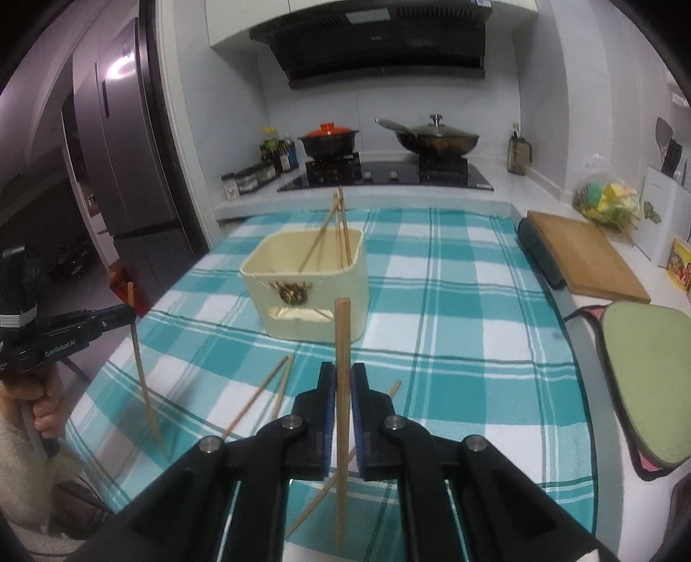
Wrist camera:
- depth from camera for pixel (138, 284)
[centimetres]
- ~138.7 cm
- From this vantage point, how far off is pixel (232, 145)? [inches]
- ~36.6 in
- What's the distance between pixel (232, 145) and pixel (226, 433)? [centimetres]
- ~109.7 cm
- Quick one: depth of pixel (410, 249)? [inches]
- ~22.0 in
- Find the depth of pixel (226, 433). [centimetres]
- ~28.2 cm
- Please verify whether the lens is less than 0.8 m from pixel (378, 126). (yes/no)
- no
